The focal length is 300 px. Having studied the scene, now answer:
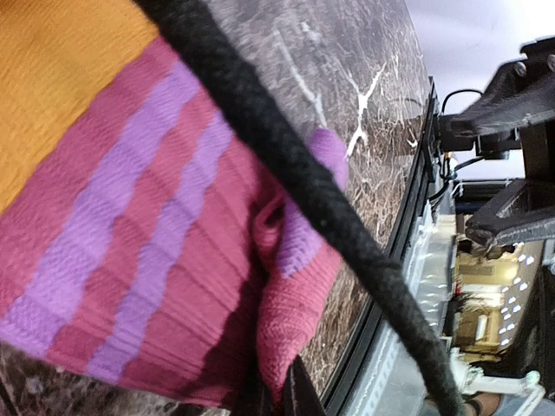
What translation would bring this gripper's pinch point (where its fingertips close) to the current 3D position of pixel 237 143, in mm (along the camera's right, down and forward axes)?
(-13, -73, 2)

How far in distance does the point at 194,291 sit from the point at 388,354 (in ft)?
0.775

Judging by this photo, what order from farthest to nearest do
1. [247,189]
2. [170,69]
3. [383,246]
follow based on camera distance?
[383,246]
[247,189]
[170,69]

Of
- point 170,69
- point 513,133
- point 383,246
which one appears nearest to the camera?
point 170,69

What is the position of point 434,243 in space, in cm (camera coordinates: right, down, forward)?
(25.1, 5.2, 41.0)

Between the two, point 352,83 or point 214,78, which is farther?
point 352,83

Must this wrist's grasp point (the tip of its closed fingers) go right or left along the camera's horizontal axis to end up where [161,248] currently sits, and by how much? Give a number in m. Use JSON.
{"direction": "left", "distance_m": 0.029}

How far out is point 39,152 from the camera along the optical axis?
49 mm

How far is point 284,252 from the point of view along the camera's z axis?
0.295ft

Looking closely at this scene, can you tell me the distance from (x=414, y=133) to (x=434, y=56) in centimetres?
34.9

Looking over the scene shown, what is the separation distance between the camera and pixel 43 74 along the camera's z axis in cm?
4.9

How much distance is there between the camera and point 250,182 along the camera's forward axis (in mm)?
95

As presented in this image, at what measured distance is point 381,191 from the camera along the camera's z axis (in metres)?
0.222

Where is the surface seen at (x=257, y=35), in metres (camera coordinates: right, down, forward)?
(-0.005, -0.074, 0.113)

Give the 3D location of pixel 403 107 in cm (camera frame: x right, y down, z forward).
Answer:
(14.9, -11.4, 29.7)

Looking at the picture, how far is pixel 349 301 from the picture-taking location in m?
0.177

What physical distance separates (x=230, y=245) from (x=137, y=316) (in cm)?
3.5

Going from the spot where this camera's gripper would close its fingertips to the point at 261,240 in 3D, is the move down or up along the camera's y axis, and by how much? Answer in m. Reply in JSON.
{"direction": "up", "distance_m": 0.042}

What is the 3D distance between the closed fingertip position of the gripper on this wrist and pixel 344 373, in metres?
0.117

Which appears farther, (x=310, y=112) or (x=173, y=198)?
(x=310, y=112)

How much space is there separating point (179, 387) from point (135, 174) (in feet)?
0.199

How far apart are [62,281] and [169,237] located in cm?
2.9

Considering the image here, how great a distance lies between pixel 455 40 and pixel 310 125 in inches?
22.95

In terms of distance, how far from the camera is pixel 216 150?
8.6 cm

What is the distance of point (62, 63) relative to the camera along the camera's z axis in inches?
2.03

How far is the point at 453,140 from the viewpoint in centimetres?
39.9

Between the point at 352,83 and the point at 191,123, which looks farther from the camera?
the point at 352,83
